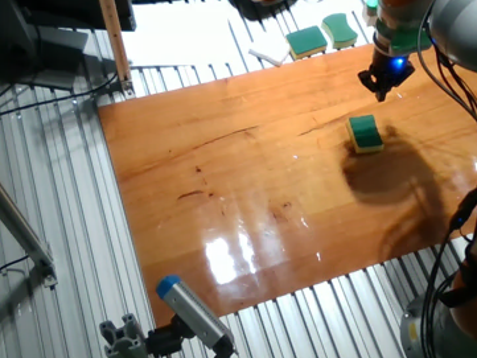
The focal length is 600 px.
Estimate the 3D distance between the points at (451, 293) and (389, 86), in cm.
50.1
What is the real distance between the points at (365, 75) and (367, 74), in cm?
0.6
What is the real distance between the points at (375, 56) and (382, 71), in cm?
4.5
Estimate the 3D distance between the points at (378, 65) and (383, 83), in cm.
6.3
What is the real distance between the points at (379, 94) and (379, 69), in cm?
8.7
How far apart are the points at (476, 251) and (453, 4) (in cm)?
38.0
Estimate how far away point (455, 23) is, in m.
0.870
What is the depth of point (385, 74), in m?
1.246
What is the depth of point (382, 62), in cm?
121.0
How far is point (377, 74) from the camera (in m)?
1.252
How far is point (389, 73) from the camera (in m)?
1.260
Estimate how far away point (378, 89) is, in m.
1.296
